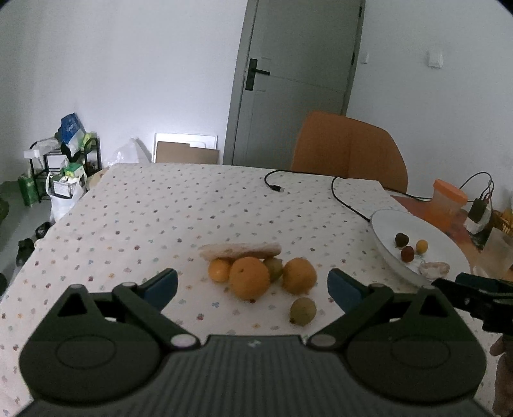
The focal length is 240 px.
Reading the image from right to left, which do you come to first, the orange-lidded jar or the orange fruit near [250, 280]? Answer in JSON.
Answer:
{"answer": "the orange-lidded jar"}
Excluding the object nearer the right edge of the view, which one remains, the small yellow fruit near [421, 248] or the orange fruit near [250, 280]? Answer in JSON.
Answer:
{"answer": "the orange fruit"}
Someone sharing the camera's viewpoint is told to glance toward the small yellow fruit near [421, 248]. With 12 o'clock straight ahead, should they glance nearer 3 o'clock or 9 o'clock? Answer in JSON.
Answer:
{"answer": "3 o'clock"}
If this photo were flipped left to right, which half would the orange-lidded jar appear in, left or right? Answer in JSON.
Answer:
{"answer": "left"}
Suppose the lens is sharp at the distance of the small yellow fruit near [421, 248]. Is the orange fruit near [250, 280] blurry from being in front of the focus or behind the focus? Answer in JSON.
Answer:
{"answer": "in front of the focus"}
